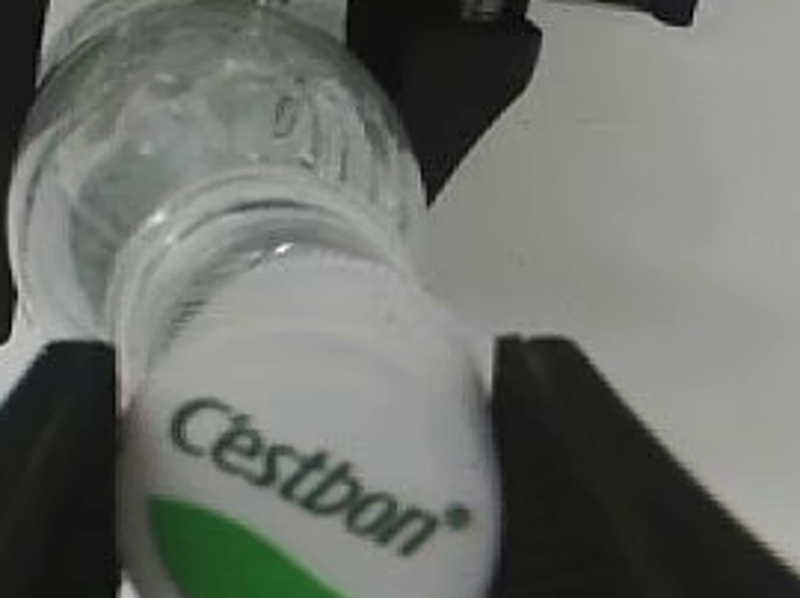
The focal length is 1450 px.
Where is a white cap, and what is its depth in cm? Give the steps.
Position in the image: (306, 454)
Edge pixels: (122, 476), (496, 476)
Span in pixels = 496 - 122 = 374 px
Real span ≈ 2.8 cm
Distance = focal length × real span / span in pixels = 1450 × 2.8 / 374 = 10.9 cm
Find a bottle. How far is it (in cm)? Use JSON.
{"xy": [321, 558], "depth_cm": 10.7}
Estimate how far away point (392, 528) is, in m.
0.11
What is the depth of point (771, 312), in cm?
32.1
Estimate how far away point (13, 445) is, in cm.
9.8
